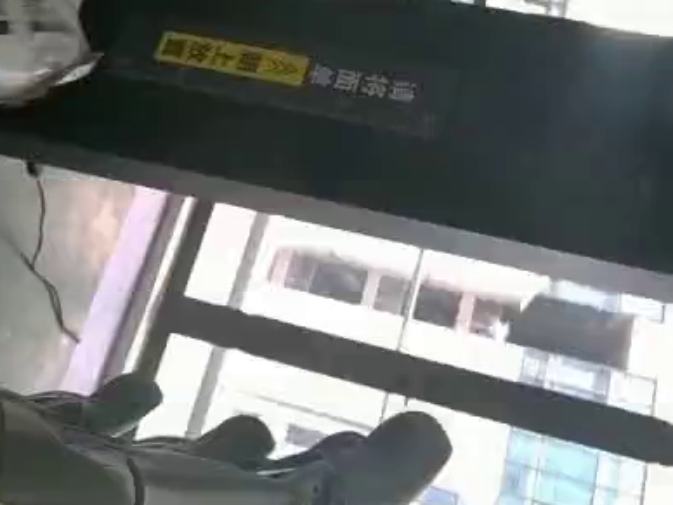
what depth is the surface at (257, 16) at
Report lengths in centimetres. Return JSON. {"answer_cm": 44.6}
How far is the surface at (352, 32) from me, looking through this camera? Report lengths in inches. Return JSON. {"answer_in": 17.3}
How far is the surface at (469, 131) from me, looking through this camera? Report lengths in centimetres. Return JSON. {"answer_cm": 41.4}
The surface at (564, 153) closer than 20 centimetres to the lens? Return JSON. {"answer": false}
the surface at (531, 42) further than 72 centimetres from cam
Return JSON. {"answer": false}
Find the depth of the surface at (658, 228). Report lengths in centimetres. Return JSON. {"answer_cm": 39.3}
